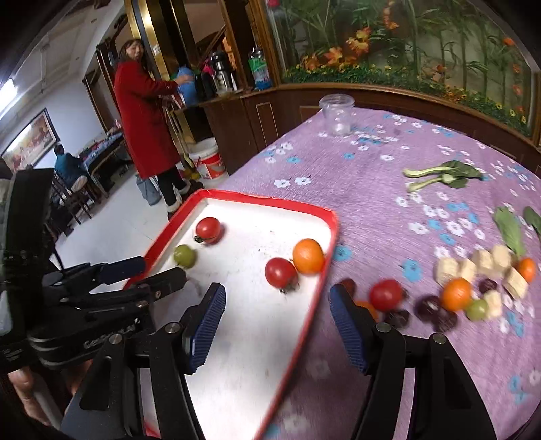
The orange near (308, 259) has a width of 3 centimeters.
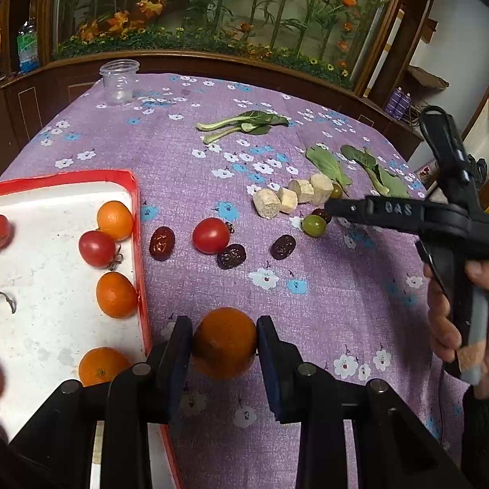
The red tomato near (210, 237) has a width of 3 centimeters.
